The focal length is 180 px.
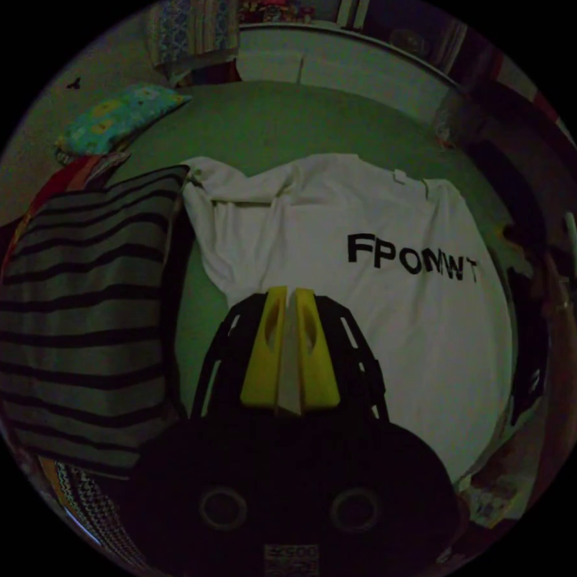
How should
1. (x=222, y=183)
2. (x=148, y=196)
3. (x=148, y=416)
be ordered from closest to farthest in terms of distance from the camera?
(x=148, y=416)
(x=148, y=196)
(x=222, y=183)

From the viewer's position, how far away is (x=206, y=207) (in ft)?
1.065

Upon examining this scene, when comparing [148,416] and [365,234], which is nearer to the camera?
[148,416]

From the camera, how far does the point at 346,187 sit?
0.410 metres

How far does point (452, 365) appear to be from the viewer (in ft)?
0.977

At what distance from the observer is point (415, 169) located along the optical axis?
0.533 m

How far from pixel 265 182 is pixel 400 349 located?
451 mm

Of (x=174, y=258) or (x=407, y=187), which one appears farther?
(x=407, y=187)

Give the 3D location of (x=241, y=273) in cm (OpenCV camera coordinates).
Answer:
(-8.5, -2.7, 32.4)

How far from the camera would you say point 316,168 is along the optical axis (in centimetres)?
38.8

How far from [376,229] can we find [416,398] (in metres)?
0.390

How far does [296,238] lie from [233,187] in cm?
18.1

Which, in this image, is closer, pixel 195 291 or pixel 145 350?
pixel 145 350

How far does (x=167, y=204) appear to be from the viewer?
0.875ft

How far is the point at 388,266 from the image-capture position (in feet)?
1.191

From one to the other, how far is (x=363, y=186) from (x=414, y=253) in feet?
0.725

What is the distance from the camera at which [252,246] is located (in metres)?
0.344

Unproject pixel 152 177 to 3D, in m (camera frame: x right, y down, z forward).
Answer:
(-0.286, -0.238, 0.280)

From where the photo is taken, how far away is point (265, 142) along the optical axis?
0.477m

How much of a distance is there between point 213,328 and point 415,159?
38.80 inches

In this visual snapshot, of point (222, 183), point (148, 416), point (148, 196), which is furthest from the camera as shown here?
point (222, 183)

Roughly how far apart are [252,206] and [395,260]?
0.341 meters

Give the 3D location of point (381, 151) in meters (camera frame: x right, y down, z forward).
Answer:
(0.358, -0.548, 0.542)
